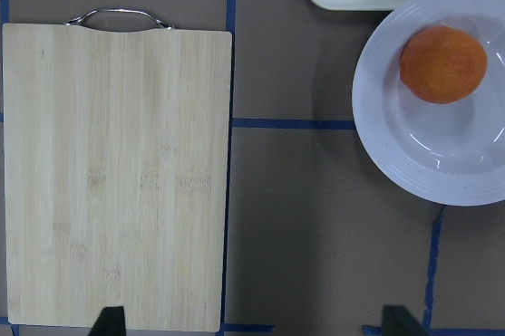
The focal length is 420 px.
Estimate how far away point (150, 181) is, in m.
0.447
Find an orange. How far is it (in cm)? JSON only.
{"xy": [443, 61], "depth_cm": 40.3}
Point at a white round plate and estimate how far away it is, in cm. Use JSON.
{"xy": [441, 151], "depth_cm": 45.3}
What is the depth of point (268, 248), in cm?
47.3
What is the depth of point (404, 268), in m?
0.478
